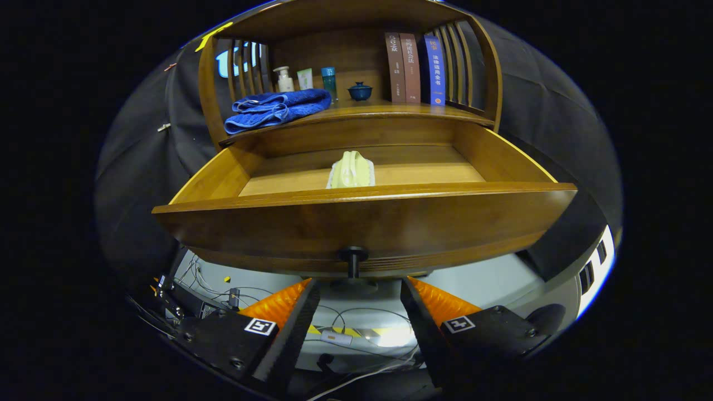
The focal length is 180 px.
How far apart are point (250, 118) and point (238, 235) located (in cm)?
26.2

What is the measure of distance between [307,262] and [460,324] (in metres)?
0.129

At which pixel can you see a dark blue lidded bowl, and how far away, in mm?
(360, 91), 381 mm

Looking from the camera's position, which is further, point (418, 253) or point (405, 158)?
point (405, 158)

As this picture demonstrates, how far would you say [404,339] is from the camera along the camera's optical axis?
579 millimetres

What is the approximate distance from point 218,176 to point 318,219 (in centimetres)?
27.1

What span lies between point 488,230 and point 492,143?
0.225 meters

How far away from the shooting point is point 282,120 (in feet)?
0.761

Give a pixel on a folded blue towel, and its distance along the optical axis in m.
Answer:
[276,109], 0.237 m

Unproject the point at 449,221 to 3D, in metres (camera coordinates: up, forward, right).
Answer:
(-0.011, 0.112, 0.059)

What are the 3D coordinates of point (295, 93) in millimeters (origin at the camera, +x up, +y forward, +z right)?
(233, 247, -116)

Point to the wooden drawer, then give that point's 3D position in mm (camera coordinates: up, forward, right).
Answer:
(362, 223), at (-10, 111, 1)

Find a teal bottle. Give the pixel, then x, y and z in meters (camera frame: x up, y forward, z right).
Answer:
[329,82], at (0.401, 0.383, -0.086)

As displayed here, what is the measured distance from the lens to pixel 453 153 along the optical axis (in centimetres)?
36.3

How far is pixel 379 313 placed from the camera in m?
0.688

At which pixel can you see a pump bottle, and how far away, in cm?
[284, 79], 35.4 cm

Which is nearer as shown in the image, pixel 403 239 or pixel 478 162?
pixel 403 239

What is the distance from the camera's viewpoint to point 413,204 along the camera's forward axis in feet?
0.325

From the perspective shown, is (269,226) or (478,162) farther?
(478,162)

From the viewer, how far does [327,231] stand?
0.383 feet

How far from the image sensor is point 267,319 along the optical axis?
7.6cm

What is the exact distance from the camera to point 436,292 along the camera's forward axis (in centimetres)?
11.0

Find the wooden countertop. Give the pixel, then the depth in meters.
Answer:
[390, 111], 0.246 meters
